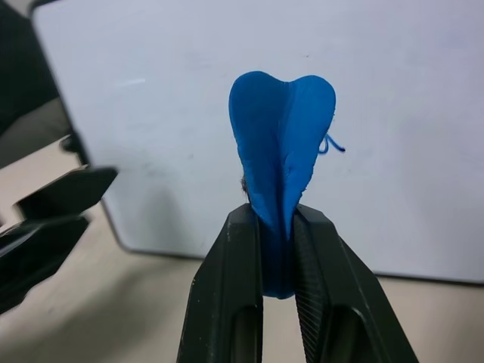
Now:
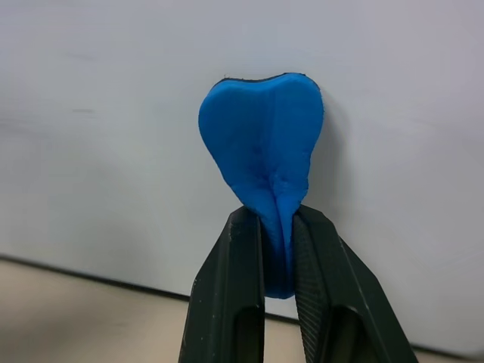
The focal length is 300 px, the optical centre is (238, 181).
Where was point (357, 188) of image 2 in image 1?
[330, 152]
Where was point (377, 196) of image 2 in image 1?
[342, 153]
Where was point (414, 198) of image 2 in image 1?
[363, 150]
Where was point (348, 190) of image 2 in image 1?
[325, 154]
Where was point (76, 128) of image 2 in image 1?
[186, 156]
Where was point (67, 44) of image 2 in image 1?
[178, 119]
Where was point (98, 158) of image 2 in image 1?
[199, 169]
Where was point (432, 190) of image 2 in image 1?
[371, 142]
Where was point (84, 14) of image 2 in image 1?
[183, 104]
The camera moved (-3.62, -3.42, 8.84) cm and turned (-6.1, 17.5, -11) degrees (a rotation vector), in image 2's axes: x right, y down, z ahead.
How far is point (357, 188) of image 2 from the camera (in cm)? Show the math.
Same point in image 1: (330, 152)
Lens distortion: small
Without the rotation = (330, 152) rotated by (6.1, -17.5, 11) degrees = (243, 130)
Parallax in x = 243 − 357 = -114 px
Pixels from centre = 243 − 238 = 5 px
Depth = (focal length × move right − pixels from centre × move ahead) ÷ parallax = (300 × (-3.62) − 5 × 8.84) ÷ (-114) = (-1086 − 44.2) ÷ (-114) = -1130.2 ÷ (-114) = 9.9 cm
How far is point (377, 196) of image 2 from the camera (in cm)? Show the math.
Same point in image 1: (342, 153)
Lens distortion: small
Without the rotation = (342, 153) rotated by (6.1, -17.5, 11) degrees = (254, 134)
Parallax in x = 254 − 377 = -123 px
Pixels from centre = 254 − 238 = 16 px
Depth = (focal length × move right − pixels from centre × move ahead) ÷ parallax = (300 × (-3.62) − 16 × 8.84) ÷ (-123) = (-1086 − 141.44) ÷ (-123) = -1227.44 ÷ (-123) = 10.0 cm
